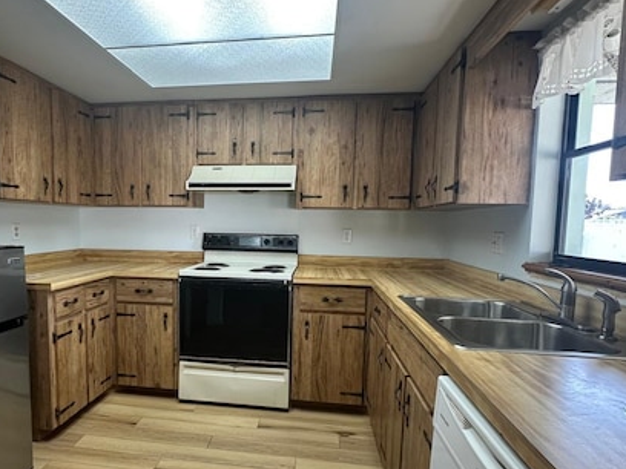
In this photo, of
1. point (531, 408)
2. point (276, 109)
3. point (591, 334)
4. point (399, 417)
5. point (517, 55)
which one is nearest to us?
point (531, 408)

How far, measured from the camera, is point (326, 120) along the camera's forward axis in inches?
117

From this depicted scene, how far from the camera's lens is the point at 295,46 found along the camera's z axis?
6.72 ft

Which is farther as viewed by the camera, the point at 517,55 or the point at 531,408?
the point at 517,55

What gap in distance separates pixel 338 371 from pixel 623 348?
64.4 inches

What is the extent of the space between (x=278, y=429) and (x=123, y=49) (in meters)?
2.33

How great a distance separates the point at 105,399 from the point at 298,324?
1.47 metres

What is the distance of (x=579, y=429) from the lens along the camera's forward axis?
779mm

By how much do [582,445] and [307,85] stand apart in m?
2.44

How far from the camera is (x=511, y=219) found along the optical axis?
2.24m

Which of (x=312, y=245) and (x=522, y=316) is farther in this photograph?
(x=312, y=245)

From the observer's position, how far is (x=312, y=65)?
232cm

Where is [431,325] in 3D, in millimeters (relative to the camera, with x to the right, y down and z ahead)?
(407, 330, 1479)

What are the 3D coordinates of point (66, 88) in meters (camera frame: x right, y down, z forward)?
(-1.73, -1.03, 2.60)

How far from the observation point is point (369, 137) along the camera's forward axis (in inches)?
118

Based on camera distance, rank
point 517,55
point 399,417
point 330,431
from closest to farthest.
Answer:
point 399,417, point 517,55, point 330,431

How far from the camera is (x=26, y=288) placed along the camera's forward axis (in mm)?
1890

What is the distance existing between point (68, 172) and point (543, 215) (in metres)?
2.92

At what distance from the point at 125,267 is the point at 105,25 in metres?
1.73

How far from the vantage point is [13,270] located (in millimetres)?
1675

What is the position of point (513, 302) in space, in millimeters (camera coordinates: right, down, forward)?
(875, 314, 1929)

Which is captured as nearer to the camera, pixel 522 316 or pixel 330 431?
pixel 522 316

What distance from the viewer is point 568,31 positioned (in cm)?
173
